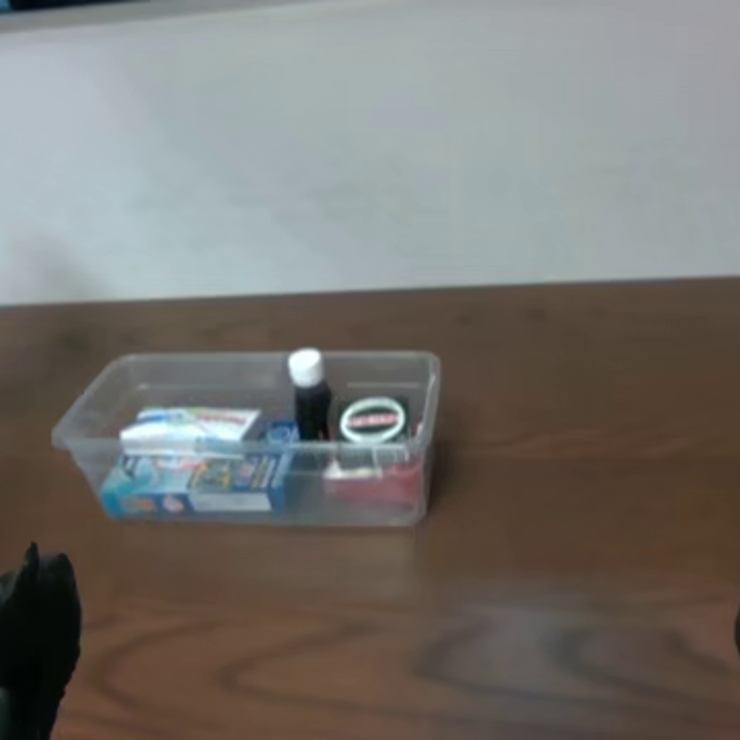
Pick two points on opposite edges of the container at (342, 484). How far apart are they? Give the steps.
Real span ≈ 15.7 cm
Edge pixels: (245, 354), (245, 523)
Span in the image = 523 - 354 = 169 px
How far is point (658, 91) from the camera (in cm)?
75.6
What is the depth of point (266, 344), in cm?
83.5
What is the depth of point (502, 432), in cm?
65.6
